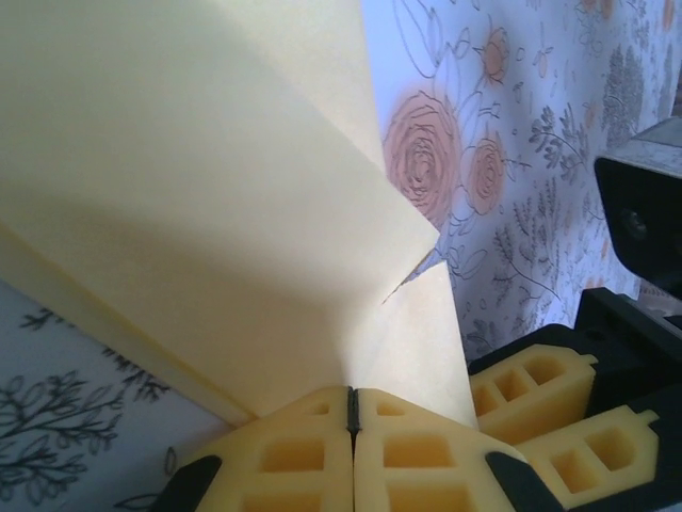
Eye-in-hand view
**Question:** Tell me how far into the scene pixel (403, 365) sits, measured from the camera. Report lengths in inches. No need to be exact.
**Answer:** It's 4 in away.

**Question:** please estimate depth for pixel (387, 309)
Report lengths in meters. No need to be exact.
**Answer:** Estimated at 0.10 m.

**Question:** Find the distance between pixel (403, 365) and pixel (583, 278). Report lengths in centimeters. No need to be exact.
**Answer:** They're about 23 cm apart.

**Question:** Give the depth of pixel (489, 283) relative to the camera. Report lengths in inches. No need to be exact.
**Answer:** 6 in, roughly.

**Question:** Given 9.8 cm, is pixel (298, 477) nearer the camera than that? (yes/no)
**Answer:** yes

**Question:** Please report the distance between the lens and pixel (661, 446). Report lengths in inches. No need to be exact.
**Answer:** Estimated at 4 in.

